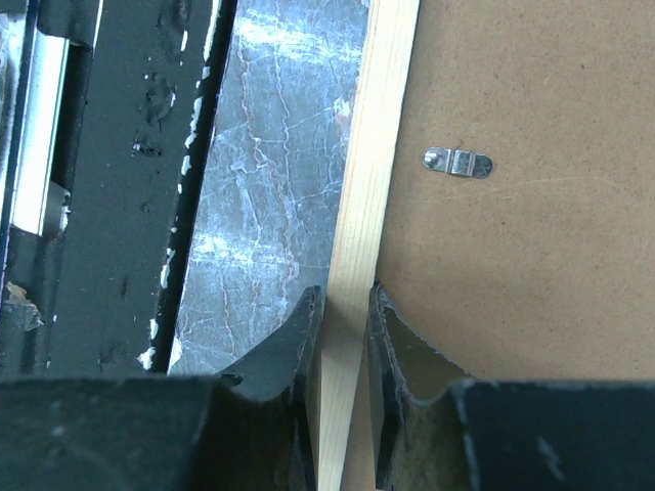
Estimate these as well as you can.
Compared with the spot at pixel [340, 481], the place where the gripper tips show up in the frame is higher.
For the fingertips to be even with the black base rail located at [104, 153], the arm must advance 4cm.
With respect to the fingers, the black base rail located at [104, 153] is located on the left.
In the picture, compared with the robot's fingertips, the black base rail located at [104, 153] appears higher.
